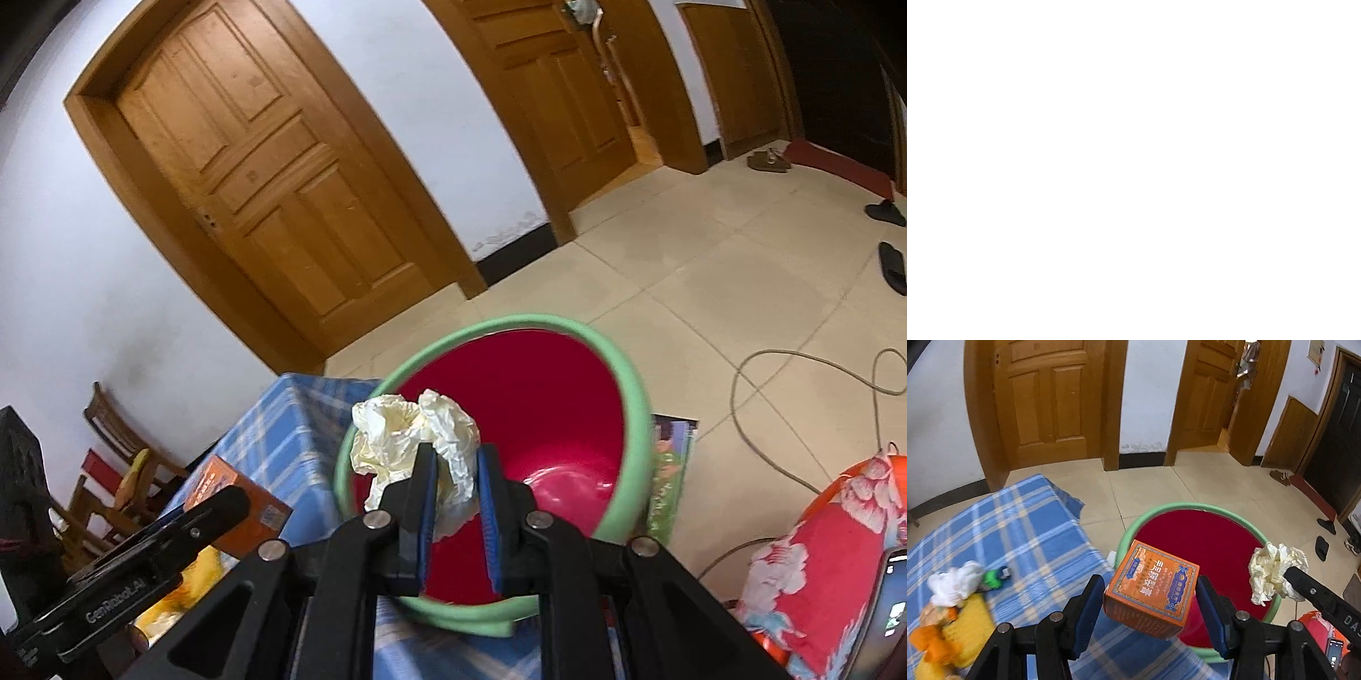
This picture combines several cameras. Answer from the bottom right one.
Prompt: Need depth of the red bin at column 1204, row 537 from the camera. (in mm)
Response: 363 mm

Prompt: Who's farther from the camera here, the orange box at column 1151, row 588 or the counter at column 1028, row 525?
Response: The counter

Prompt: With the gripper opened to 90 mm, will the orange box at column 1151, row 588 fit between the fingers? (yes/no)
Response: Yes

